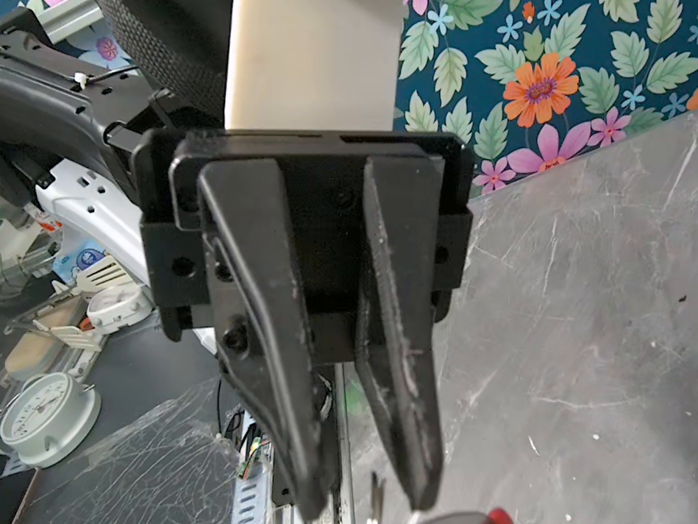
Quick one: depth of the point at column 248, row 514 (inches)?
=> 18.9
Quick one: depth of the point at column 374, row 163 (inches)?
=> 5.4
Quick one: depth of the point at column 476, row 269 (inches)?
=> 23.7
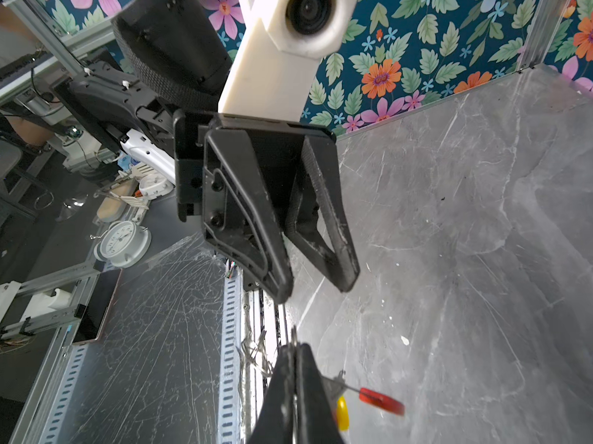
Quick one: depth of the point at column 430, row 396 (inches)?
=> 13.9
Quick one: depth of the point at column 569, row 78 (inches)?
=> 22.4
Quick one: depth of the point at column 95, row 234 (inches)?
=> 29.9
